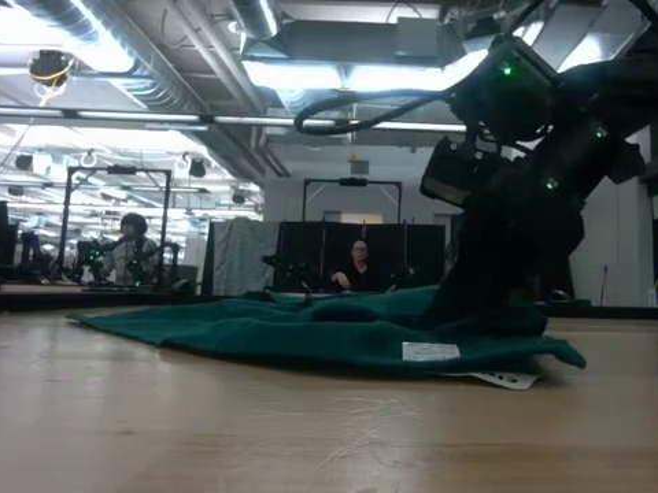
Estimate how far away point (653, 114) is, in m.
0.339
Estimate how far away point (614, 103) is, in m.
0.340
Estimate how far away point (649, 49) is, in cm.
33.9
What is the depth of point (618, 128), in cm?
36.2
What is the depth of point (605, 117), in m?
0.359
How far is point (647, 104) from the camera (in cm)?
34.0
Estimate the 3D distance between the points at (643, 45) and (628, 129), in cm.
6.2
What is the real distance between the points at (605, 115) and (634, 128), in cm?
2.5
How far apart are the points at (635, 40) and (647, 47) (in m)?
0.011
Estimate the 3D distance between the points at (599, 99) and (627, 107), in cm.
2.4
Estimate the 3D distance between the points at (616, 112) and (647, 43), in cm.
5.5
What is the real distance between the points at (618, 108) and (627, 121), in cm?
1.5
